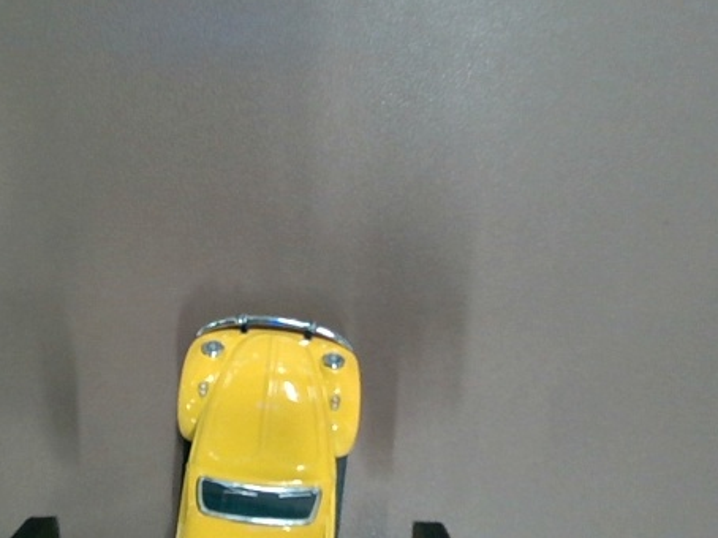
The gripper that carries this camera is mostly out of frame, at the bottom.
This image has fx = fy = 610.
### Say how the jaws should travel, in their own frame, to arrive at the yellow beetle car at (260,518). Use centimetres.
0.5 to the right, 1.3 up and 1.7 back

